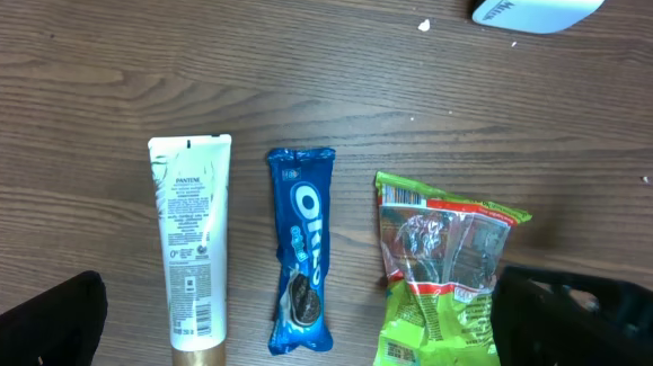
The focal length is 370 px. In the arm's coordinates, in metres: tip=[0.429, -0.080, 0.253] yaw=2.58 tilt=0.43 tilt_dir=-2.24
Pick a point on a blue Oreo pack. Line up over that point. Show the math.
Blue Oreo pack: pixel (300, 168)
Where the gripper would land: (280, 194)
Offset right in the picture ≈ 0.018 m
Offset up in the picture ≈ 0.023 m
Picture right, in the arm's axes = (cos(yaw), sin(yaw)) = (cos(2.58), sin(2.58)) = (-0.846, 0.533)
Picture up, in the arm's axes = (-sin(yaw), cos(yaw)) = (-0.533, -0.846)
Move = offset right × picture right + offset up × picture up = 0.018 × (-0.846, 0.533) + 0.023 × (-0.533, -0.846) = (-0.027, -0.010) m
Goal = tip + move = (0.429, -0.080) + (-0.027, -0.010) = (0.402, -0.090) m
Length of the move = √((-0.027)² + (-0.010)²) = 0.029 m
Lined up before the move (within 0.02 m)? 0.029 ≥ 0.02, so no
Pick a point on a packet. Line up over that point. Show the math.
Packet: pixel (443, 230)
Where the gripper would land: (280, 194)
Offset right in the picture ≈ 0.154 m
Offset up in the picture ≈ -0.034 m
Picture right, in the arm's axes = (cos(yaw), sin(yaw)) = (cos(2.58), sin(2.58)) = (-0.846, 0.533)
Picture up, in the arm's axes = (-sin(yaw), cos(yaw)) = (-0.533, -0.846)
Move = offset right × picture right + offset up × picture up = 0.154 × (-0.846, 0.533) + (-0.034) × (-0.533, -0.846) = (-0.112, 0.111) m
Goal = tip + move = (0.429, -0.080) + (-0.112, 0.111) = (0.317, 0.031) m
Length of the move = √((-0.112)² + 0.111²) = 0.158 m
Lined up before the move (within 0.02 m)? 0.158 ≥ 0.02, so no
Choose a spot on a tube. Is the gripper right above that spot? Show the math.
Tube: pixel (191, 158)
Where the gripper would land: (280, 194)
Offset right in the picture ≈ -0.083 m
Offset up in the picture ≈ 0.030 m
Picture right, in the arm's axes = (cos(yaw), sin(yaw)) = (cos(2.58), sin(2.58)) = (-0.846, 0.533)
Picture up, in the arm's axes = (-sin(yaw), cos(yaw)) = (-0.533, -0.846)
Move = offset right × picture right + offset up × picture up = -0.083 × (-0.846, 0.533) + 0.030 × (-0.533, -0.846) = (0.054, -0.070) m
Goal = tip + move = (0.429, -0.080) + (0.054, -0.070) = (0.483, -0.150) m
Length of the move = √(0.054² + (-0.070)²) = 0.088 m
Lined up (within 0.02 m)? 0.088 ≥ 0.02, so no
